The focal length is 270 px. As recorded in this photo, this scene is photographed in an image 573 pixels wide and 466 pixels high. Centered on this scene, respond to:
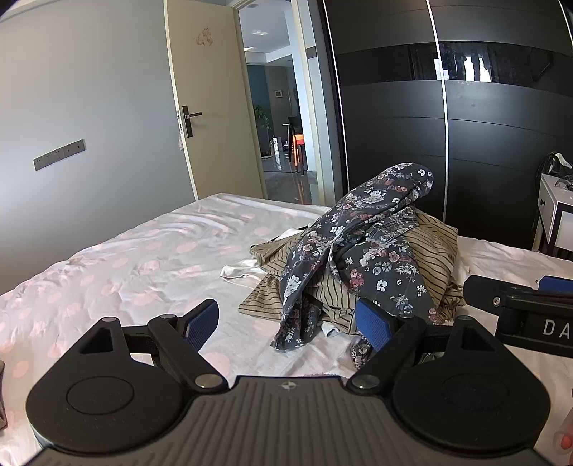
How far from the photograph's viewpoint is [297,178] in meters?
3.60

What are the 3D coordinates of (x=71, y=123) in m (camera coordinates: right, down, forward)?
(-1.520, -0.811, 1.290)

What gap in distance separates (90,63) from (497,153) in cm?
272.5

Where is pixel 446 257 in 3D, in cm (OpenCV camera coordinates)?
(27.9, 3.1, 41.3)

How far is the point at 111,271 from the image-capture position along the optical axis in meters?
0.78

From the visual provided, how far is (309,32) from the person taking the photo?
1.50 metres

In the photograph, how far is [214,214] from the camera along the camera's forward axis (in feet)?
3.70

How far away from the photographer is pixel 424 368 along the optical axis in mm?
60

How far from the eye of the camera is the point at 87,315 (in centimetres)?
56.3

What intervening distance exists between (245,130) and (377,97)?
1212mm

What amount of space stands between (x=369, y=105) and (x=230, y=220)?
1.24 m

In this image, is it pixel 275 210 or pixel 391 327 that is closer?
pixel 391 327

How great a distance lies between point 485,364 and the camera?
2.19 inches

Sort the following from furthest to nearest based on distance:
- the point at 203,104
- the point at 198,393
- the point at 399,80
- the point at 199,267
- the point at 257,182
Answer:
1. the point at 257,182
2. the point at 203,104
3. the point at 399,80
4. the point at 199,267
5. the point at 198,393

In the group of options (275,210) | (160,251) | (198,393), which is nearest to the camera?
(198,393)

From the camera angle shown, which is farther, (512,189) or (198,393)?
(512,189)

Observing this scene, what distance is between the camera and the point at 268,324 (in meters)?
0.51

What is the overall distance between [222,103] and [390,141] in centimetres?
136.6

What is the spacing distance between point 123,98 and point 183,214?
119.7 cm

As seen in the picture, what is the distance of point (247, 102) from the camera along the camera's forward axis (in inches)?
86.78

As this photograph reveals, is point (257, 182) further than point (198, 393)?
Yes

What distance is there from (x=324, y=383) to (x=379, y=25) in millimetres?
1894

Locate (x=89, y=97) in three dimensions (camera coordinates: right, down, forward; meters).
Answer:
(-1.410, -1.013, 1.320)
